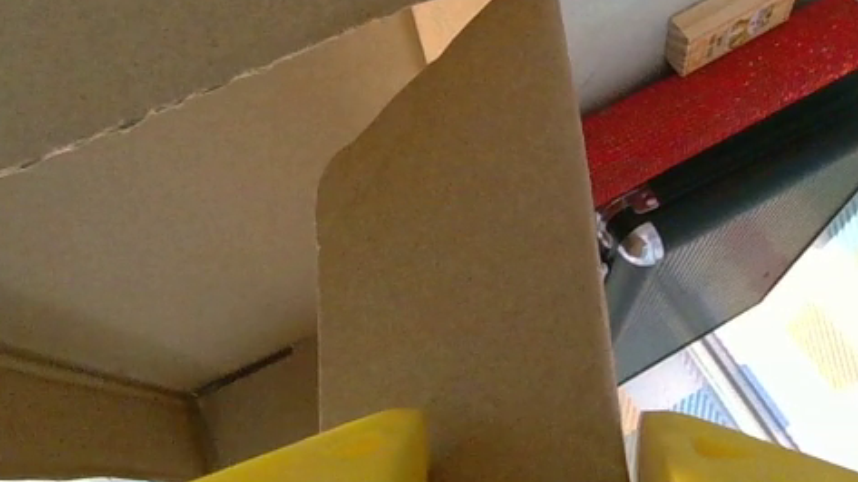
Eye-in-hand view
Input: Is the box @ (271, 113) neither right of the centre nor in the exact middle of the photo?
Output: Yes
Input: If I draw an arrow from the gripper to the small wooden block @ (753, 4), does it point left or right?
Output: Right
